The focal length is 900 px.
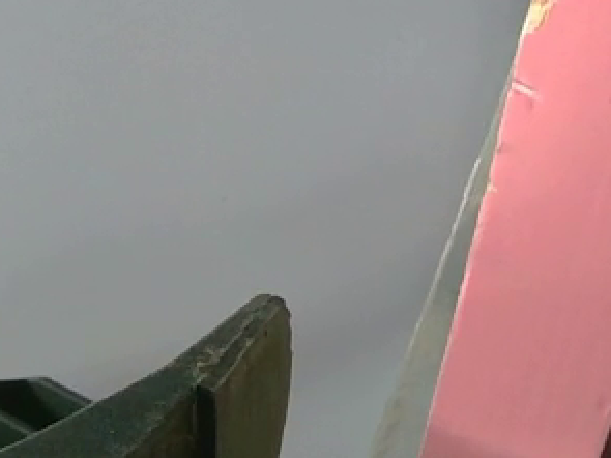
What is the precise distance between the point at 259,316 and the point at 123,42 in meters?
0.57

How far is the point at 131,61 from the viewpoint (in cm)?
68.2

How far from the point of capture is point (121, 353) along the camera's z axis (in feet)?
2.54

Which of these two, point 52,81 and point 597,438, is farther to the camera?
point 52,81

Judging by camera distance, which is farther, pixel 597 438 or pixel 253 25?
pixel 253 25

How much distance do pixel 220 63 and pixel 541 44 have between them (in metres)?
0.62

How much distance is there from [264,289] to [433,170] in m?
0.17

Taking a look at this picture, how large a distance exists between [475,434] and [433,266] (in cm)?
71.1

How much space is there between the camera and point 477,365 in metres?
0.10

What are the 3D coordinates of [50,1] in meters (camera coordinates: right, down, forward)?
(-0.173, -0.158, 0.655)

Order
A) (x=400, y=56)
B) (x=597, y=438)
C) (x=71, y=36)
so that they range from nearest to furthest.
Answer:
(x=597, y=438) < (x=71, y=36) < (x=400, y=56)

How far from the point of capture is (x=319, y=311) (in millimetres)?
798

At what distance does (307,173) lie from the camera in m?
0.74

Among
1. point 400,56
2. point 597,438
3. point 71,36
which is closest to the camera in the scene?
point 597,438

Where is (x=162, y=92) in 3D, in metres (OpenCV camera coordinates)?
(-0.103, -0.102, 0.695)

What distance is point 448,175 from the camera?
77.0 cm

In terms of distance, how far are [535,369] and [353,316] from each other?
716 millimetres

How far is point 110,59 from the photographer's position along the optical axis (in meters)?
0.68

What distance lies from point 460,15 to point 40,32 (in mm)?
314

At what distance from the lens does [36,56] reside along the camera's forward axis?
669mm

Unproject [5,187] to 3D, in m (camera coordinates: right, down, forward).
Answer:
(-0.215, -0.031, 0.700)

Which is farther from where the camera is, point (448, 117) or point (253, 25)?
point (448, 117)

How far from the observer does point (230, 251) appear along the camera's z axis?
75.7 cm
